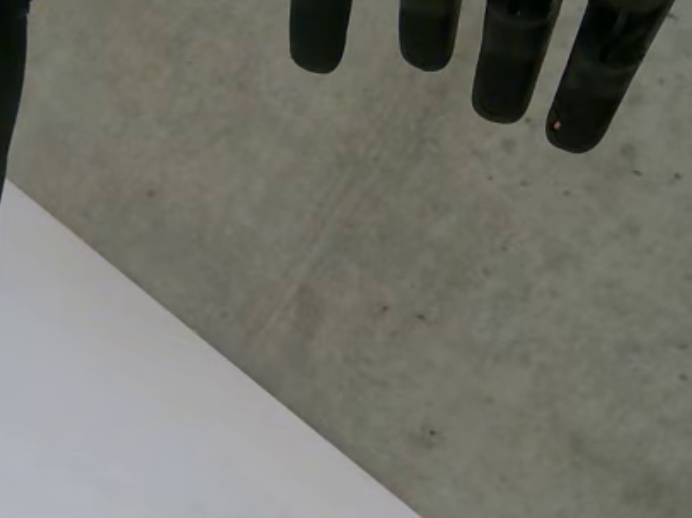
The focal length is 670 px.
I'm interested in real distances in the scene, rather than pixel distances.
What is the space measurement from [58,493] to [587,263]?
490 millimetres

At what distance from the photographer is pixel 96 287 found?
715mm

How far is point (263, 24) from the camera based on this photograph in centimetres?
74.5

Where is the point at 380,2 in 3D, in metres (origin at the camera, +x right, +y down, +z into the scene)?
(0.034, -0.260, 0.703)

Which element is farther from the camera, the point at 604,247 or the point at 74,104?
the point at 74,104

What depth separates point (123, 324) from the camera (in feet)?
2.208

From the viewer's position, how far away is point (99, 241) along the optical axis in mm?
813

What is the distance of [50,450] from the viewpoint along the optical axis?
443 mm

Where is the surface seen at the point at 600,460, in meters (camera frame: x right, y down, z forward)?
(0.238, 0.189, 0.635)

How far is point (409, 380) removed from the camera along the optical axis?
2.270 ft

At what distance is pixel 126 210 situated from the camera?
0.800m

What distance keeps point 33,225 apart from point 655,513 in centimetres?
71.9

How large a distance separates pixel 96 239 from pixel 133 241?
0.184 ft

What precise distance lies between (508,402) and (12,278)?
1.627 ft

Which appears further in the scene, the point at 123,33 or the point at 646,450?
the point at 123,33

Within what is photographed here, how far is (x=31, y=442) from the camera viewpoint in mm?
439

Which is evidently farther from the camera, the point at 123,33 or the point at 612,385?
the point at 123,33

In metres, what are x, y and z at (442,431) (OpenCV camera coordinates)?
(0.097, 0.176, 0.681)

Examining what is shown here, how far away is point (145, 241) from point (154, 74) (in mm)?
196

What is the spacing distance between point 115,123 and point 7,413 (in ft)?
1.478

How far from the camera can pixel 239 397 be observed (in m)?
0.677
